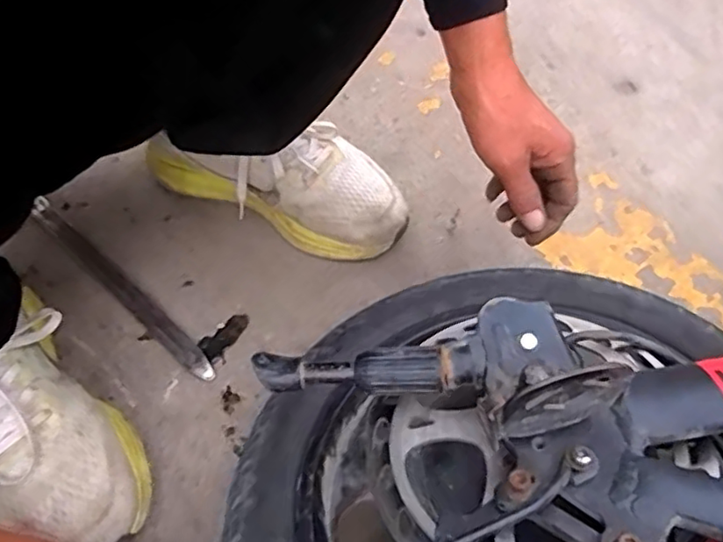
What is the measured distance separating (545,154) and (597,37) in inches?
15.56

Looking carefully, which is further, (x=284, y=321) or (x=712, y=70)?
(x=712, y=70)

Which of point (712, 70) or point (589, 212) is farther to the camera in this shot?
point (712, 70)

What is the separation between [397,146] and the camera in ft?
2.135

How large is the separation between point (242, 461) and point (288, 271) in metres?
0.214

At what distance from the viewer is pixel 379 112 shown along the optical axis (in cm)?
67.8

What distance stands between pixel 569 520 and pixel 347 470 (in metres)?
0.151

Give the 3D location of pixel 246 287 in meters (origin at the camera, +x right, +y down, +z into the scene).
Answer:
(-0.100, 0.013, 0.559)

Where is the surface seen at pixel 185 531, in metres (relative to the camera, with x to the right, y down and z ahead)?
(-0.120, 0.178, 0.455)

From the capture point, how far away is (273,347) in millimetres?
529

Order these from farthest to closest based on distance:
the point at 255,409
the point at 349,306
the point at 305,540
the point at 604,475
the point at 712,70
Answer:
the point at 712,70 > the point at 349,306 > the point at 255,409 > the point at 305,540 > the point at 604,475

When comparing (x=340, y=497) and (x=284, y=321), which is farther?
(x=284, y=321)

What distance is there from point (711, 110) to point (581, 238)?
25.0 cm

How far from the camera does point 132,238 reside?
0.595m

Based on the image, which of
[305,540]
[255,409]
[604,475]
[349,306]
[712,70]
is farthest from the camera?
[712,70]

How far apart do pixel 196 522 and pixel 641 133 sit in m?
0.561

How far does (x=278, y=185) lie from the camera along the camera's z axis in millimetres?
544

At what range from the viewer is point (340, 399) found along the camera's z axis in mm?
415

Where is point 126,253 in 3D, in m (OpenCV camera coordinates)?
(-0.211, -0.018, 0.586)

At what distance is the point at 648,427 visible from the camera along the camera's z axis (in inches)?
11.68

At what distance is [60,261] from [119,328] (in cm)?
10.0

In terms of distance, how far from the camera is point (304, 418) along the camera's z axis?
15.80 inches

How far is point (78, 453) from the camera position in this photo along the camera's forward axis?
0.434m
